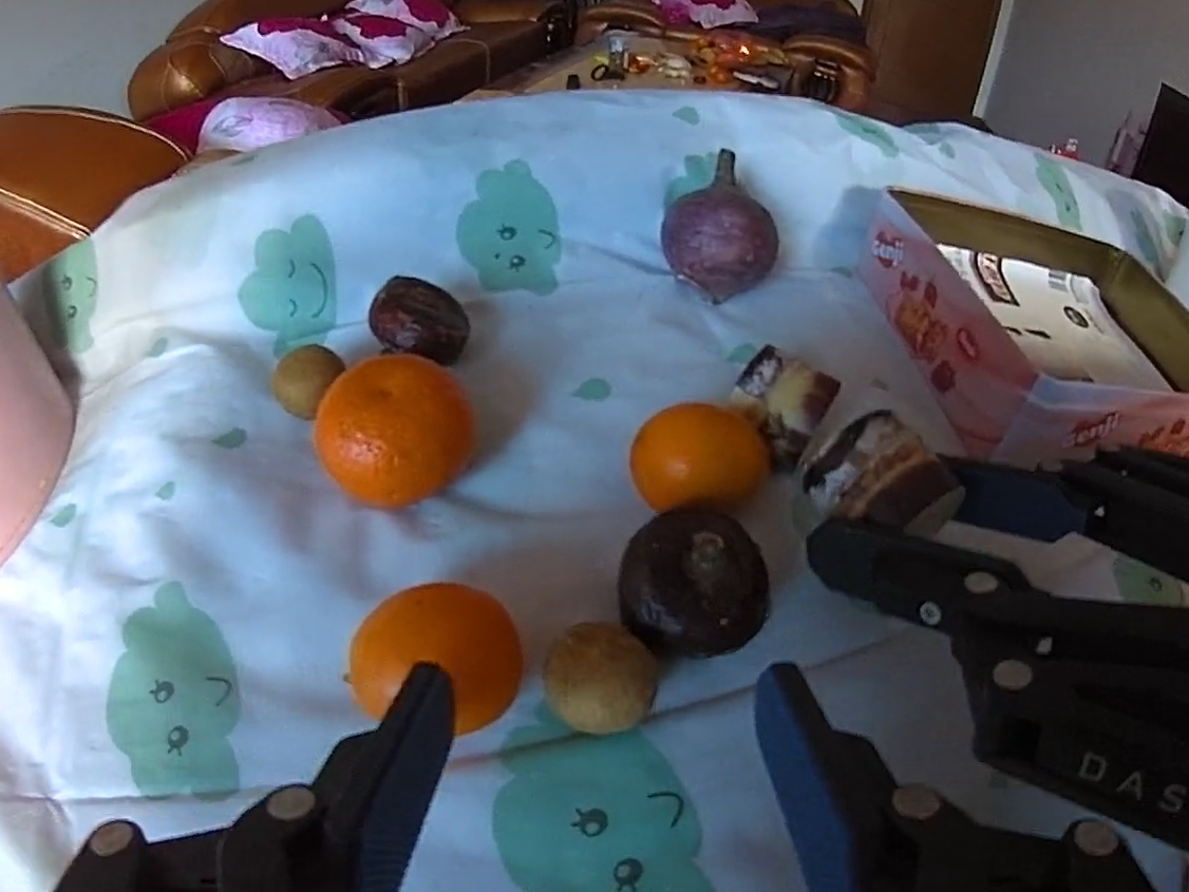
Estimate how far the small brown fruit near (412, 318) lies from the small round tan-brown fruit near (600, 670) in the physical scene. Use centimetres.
roughly 14 cm

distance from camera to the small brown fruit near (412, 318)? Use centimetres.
roughly 21 cm

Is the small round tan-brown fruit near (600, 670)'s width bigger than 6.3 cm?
nope

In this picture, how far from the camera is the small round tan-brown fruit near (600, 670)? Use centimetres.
roughly 14 cm

